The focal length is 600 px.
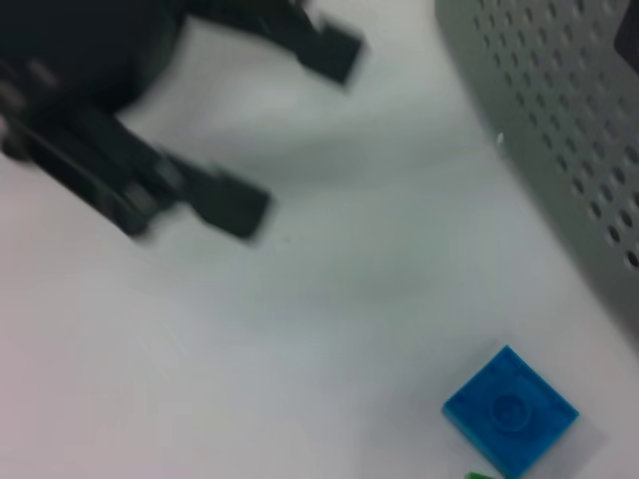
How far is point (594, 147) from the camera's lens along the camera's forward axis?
0.617 ft

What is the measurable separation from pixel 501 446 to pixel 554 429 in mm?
19

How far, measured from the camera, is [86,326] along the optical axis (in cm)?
23.4

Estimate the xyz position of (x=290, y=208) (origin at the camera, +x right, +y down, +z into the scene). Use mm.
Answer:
(-15, -14, 253)

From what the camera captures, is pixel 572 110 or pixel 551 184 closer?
pixel 572 110

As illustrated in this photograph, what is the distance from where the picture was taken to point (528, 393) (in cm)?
20.8

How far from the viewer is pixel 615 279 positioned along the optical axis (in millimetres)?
205

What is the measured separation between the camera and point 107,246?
24.9 cm

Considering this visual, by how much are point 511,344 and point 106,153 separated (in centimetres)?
15.5

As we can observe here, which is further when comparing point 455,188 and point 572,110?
point 455,188

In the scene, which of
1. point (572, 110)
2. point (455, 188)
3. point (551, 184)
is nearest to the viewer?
point (572, 110)

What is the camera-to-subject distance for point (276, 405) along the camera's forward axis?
217mm

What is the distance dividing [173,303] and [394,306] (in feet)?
0.282

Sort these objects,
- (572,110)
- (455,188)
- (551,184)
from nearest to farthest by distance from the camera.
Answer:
(572,110), (551,184), (455,188)

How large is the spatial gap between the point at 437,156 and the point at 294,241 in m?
0.073

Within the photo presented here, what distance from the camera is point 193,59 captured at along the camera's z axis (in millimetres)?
292

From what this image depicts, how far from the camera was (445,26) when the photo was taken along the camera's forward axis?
26.3cm

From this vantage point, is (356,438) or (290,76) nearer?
(356,438)

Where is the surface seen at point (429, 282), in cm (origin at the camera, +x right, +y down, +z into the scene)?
(4.0, 1.6, 23.5)

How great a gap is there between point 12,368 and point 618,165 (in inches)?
8.67

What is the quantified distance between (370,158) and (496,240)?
6.4 cm

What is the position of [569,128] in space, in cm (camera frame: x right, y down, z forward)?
(7.9, -3.7, 19.7)

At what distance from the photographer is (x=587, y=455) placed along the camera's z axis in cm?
20.5
